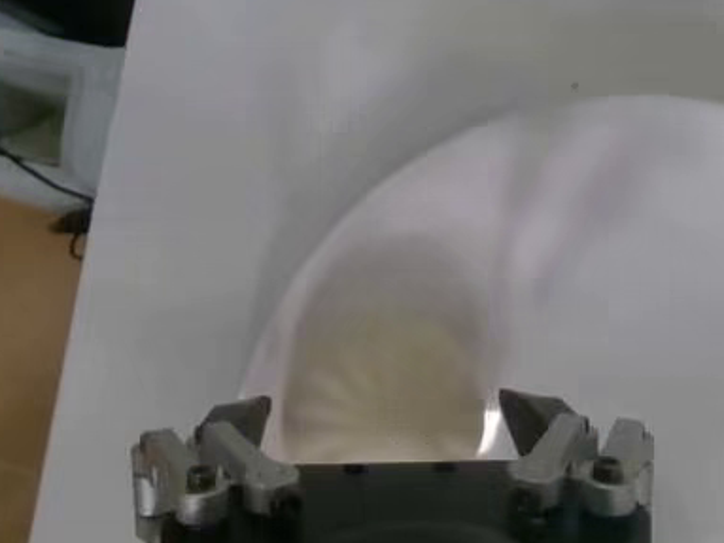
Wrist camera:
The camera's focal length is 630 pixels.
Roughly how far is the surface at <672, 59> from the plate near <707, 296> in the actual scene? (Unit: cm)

~10.3 centimetres

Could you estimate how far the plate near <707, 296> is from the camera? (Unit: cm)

~25.5 centimetres

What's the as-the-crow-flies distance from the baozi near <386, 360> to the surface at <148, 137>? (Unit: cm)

~14.7 centimetres

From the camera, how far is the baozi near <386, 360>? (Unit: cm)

~25.6 centimetres

